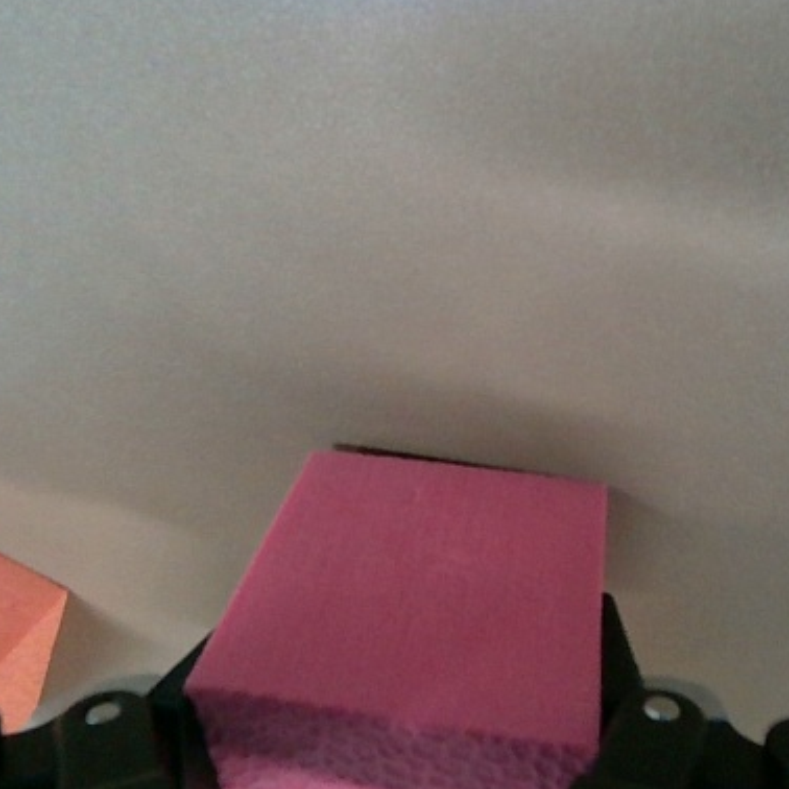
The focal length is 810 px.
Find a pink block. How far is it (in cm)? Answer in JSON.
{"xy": [393, 683], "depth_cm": 11.6}
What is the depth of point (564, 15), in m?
0.12
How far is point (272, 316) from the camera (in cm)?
15.7
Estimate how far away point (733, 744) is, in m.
0.11
